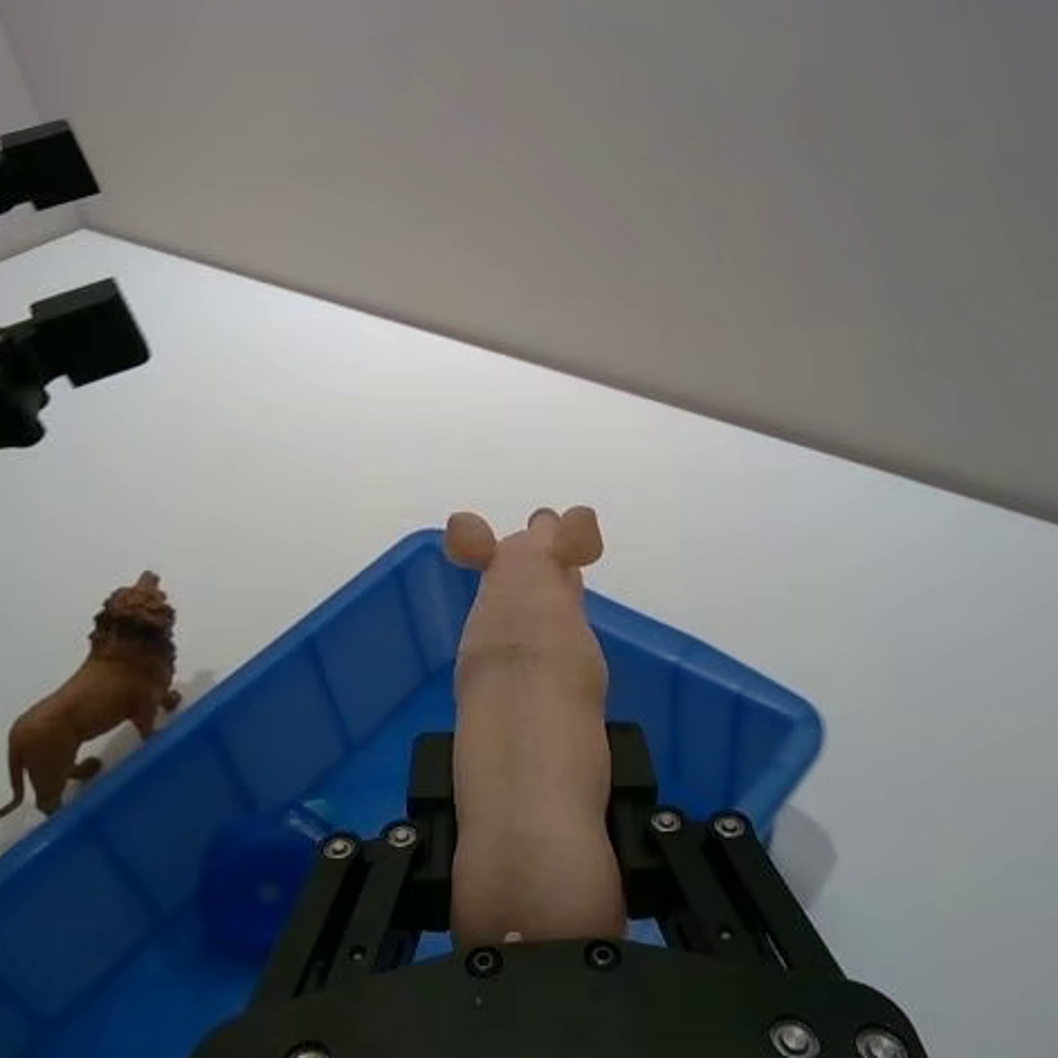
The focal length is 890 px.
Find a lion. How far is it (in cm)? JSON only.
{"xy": [88, 701], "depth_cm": 35.2}
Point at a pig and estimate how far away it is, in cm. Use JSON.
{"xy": [524, 670], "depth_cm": 15.9}
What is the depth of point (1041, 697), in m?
0.354
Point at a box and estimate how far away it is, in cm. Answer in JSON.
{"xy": [733, 675], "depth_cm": 28.9}
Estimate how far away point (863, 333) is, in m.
0.452
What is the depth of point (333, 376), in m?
0.616
